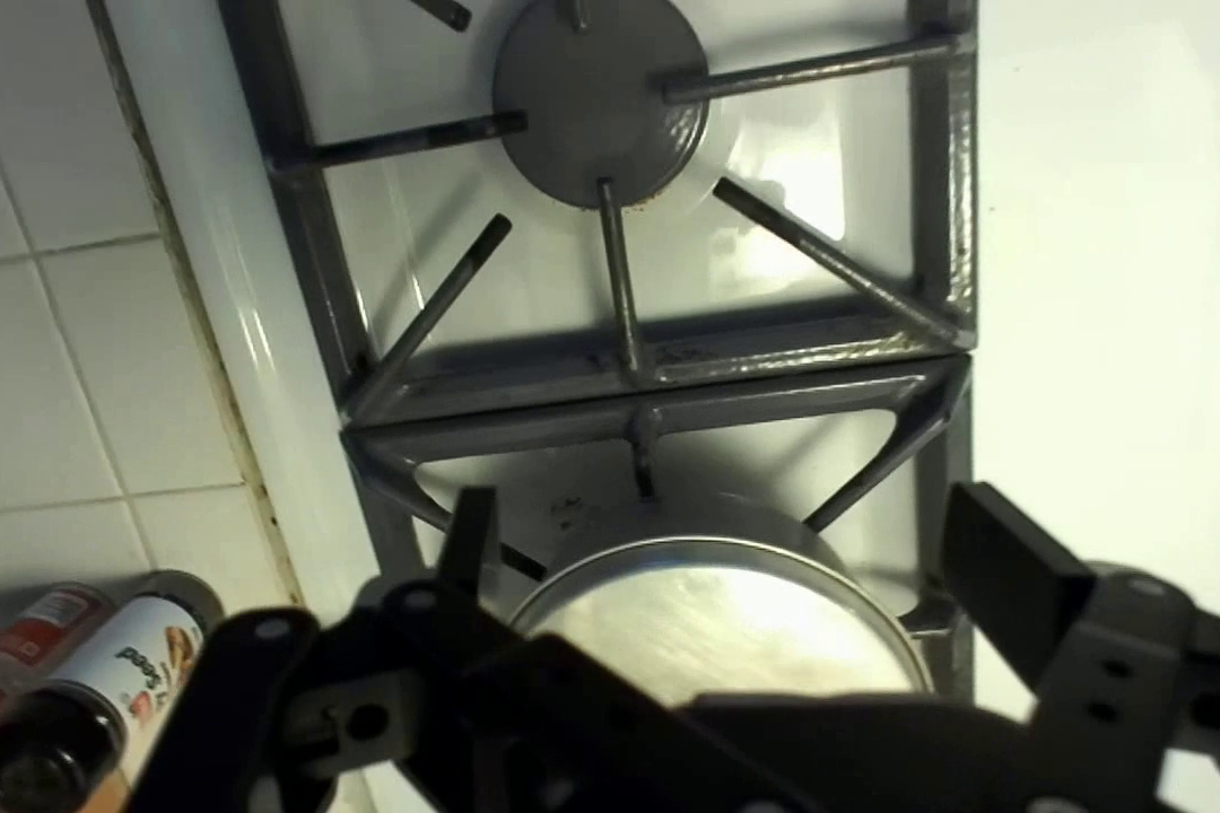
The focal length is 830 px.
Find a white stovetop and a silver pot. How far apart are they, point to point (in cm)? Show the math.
White stovetop: pixel (1134, 116), depth ~ 29.2 cm
Silver pot: pixel (697, 591), depth ~ 26.8 cm
Difference across the image ~ 22.6 cm
Depth difference = 29.2 - 26.8 = 2.4 cm
Total distance = sqrt(difference across the image**2 + depth difference**2) = sqrt(22.6**2 + 2.4**2) = 22.7 cm
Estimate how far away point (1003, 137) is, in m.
0.30
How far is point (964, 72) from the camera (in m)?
0.29
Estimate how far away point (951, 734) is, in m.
0.09
